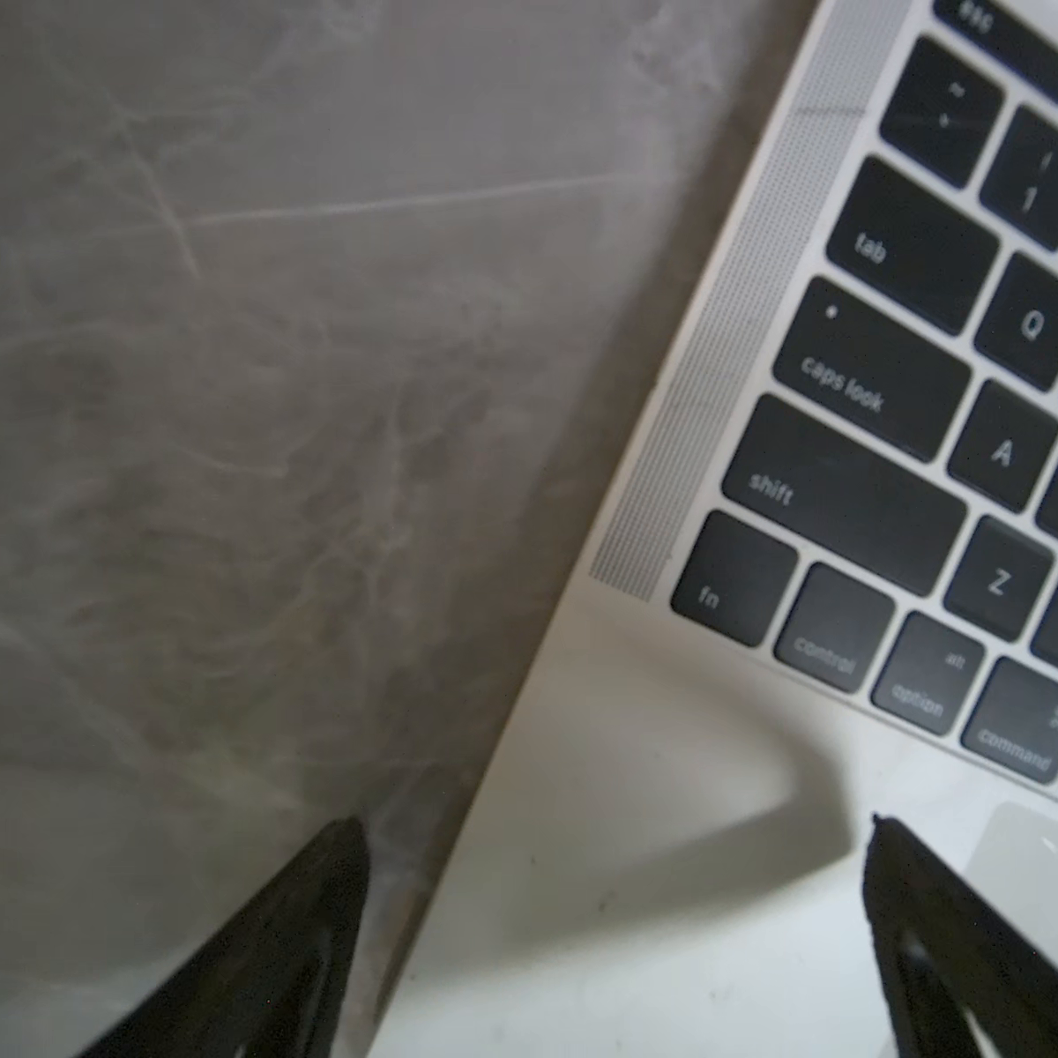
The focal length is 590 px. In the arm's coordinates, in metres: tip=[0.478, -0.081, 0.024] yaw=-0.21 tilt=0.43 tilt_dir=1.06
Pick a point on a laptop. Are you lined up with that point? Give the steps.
Laptop: pixel (1017, 567)
Spot straight below the gripper: (605, 832)
Offset right in the image: about 0.070 m
Offset up in the image: about 0.042 m
Image right, in the arm's axes = (cos(yaw), sin(yaw)) = (cos(-0.21), sin(-0.21)) = (0.978, -0.208)
Image up, in the arm's axes = (-sin(yaw), cos(yaw)) = (0.208, 0.978)
Move = offset right * image right + offset up * image up = 0.070 * (0.978, -0.208) + 0.042 * (0.208, 0.978) = (0.077, 0.027) m
Target = tip + move = (0.478, -0.081) + (0.077, 0.027) = (0.555, -0.054) m
Length of the move = sqrt(0.077^2 + 0.027^2) = 0.082 m
Lined up (within 0.02 m)? 0.082 >= 0.02, so no
